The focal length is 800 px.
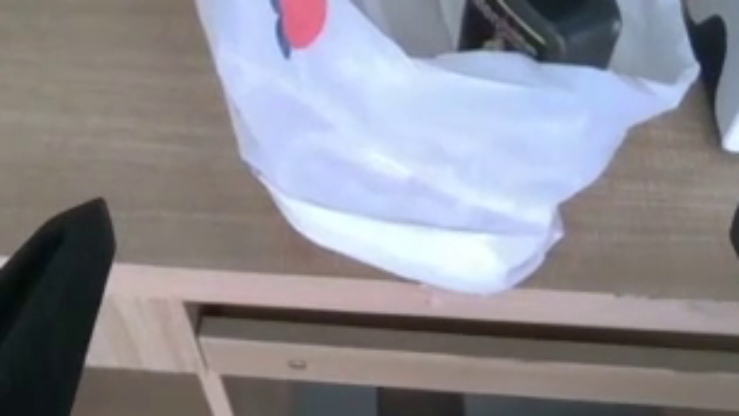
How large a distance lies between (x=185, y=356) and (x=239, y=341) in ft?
0.14

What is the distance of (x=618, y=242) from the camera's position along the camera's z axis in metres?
0.38

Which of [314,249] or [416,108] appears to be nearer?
[416,108]

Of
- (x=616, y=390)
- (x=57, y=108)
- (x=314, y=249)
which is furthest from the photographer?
(x=616, y=390)

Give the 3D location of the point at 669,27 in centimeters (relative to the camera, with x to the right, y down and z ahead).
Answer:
(14.4, -8.5, 39.4)

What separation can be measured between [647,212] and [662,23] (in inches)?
3.62

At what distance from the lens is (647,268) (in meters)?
0.37

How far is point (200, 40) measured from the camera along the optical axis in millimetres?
448

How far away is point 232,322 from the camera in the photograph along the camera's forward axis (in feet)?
1.48

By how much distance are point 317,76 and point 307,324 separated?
19.2 cm

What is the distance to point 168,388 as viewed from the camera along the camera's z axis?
0.95 metres

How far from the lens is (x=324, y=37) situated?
0.29 m

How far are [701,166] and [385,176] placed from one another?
0.606 ft

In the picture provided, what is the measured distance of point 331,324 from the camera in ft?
1.48

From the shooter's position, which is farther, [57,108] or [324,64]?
[57,108]

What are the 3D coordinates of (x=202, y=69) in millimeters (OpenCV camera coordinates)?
(-89, -73, 435)

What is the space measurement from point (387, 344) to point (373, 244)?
13.4cm

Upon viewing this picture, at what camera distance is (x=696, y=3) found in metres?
0.45

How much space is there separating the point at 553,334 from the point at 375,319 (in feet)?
0.32

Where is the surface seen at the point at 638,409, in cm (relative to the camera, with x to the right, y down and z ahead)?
(36.5, 27.6, 108.4)

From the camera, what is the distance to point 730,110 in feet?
1.31

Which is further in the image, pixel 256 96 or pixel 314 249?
pixel 314 249

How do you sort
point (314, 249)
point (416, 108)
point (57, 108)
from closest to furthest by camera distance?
point (416, 108) < point (314, 249) < point (57, 108)
